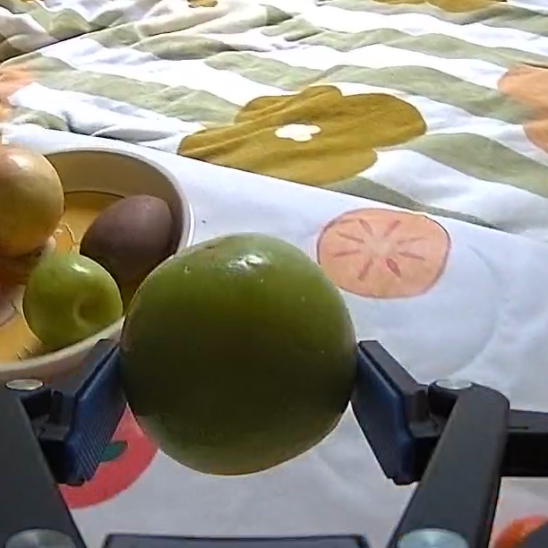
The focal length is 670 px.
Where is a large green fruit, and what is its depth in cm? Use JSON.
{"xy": [238, 355], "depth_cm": 11.9}
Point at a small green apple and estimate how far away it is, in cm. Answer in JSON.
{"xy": [74, 301], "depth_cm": 33.3}
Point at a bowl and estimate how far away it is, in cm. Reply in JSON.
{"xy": [180, 196], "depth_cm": 40.6}
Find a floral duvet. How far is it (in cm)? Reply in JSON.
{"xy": [404, 75], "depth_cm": 90.0}
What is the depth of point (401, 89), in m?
0.87
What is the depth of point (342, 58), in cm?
98.6
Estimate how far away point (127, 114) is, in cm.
95.2
